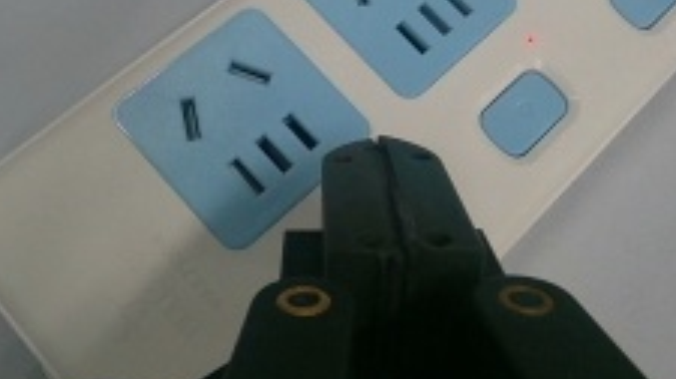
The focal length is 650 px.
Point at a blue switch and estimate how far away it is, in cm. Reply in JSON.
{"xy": [524, 112], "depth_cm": 12.4}
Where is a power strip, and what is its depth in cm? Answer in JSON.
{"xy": [473, 25], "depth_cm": 12.8}
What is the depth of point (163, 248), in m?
0.108
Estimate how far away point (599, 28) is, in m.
0.132
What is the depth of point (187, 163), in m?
0.112
